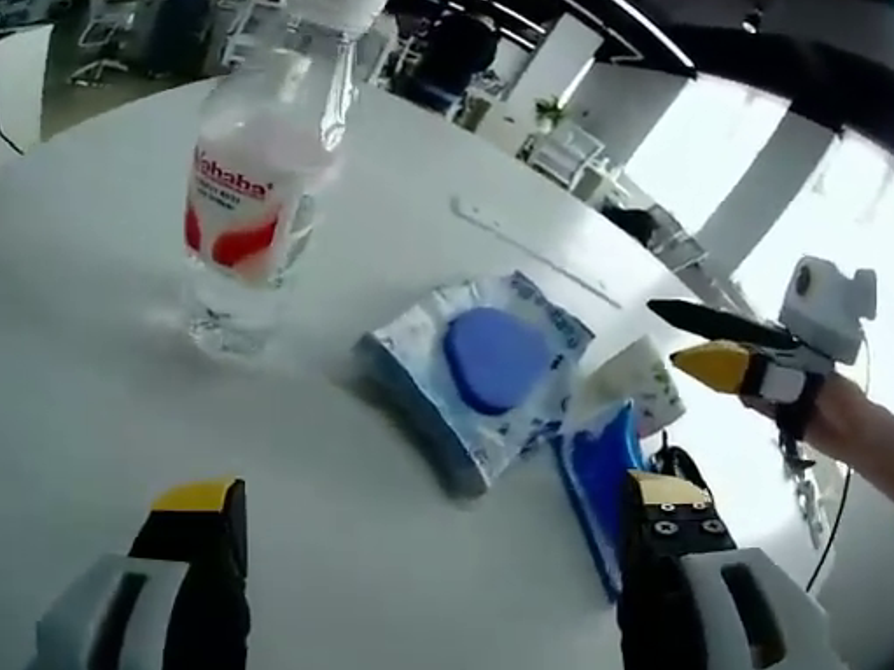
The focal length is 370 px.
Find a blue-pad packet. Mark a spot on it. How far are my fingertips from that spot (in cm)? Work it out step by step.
Where the fingertips would meet: at (413, 467), depth ~ 12.4 cm
Blue-pad packet: at (483, 376), depth ~ 23.4 cm
Forward = object depth - fingertip depth = 23.4 - 12.4 = 11.0 cm
Right of the fingertips ~ 4.3 cm
Down from the fingertips ~ -1.7 cm
Distance = sqrt(forward**2 + right**2 + down**2) = sqrt(11.0**2 + 4.3**2 + (-1.7)**2) = 11.9 cm
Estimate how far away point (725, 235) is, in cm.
222.0
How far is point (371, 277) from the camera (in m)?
0.272
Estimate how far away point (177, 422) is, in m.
0.136
